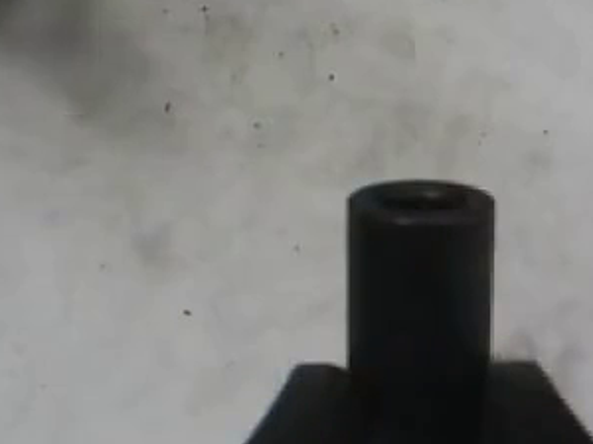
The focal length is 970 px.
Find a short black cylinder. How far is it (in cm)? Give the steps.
Pixel: (422, 237)
Opposite edges: (348, 334), (489, 334)
Size in pixels = 489 − 348 = 141 px
Real size ≈ 1.7 cm
Depth = focal length × real size / size in pixels = 970 × 1.7 / 141 = 11.7 cm
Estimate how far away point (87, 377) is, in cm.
23.9
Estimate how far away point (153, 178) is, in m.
0.25
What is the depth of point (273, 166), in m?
0.26
